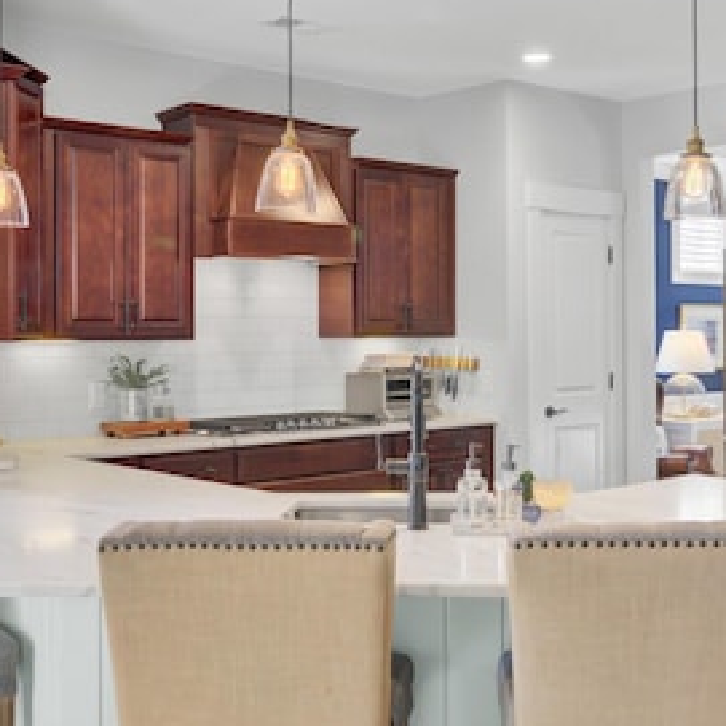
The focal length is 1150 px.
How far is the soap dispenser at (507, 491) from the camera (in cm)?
269.5
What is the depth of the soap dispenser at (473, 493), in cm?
268.6
